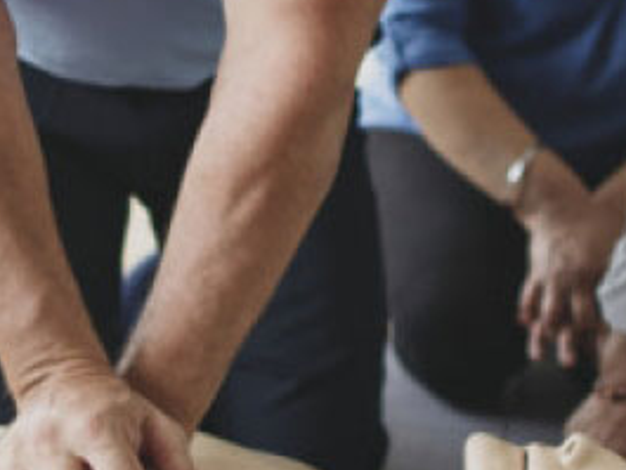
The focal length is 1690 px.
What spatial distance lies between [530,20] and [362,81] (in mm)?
582

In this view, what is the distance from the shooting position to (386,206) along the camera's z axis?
2.26 metres

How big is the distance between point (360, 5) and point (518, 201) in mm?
682

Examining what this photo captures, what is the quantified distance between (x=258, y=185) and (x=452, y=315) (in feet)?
2.50

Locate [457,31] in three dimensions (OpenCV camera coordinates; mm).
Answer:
(174, -247, 2087)

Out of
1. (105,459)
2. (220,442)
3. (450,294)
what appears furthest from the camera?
(450,294)

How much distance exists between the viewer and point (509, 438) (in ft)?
6.76

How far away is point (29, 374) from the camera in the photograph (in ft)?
4.40

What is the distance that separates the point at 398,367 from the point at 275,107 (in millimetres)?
936

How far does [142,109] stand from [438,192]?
614 mm

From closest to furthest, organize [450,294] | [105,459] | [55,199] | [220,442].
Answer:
[105,459]
[220,442]
[55,199]
[450,294]

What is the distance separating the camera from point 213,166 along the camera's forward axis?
4.63 ft

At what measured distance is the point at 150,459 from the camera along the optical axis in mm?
1315

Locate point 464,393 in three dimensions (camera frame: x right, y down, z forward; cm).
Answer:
(19, 20, 215)

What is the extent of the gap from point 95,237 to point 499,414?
0.63 meters

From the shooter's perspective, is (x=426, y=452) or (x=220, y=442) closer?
(x=220, y=442)

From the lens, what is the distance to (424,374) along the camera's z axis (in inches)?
85.5

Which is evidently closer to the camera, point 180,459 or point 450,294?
point 180,459

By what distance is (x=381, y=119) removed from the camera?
2.32m

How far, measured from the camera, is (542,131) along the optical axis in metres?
2.17

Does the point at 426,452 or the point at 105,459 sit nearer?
the point at 105,459

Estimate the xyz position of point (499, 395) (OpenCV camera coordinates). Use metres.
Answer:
(0.24, 0.20, 2.17)

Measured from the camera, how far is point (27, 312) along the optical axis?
4.48ft
